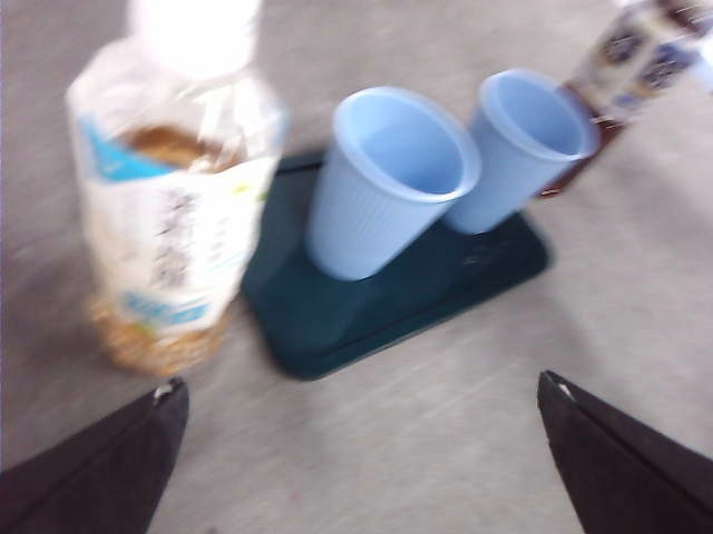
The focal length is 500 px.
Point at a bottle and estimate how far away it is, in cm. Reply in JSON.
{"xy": [652, 43], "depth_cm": 36.1}
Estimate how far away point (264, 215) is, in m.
0.362
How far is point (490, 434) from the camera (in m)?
0.334
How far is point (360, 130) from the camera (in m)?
0.309
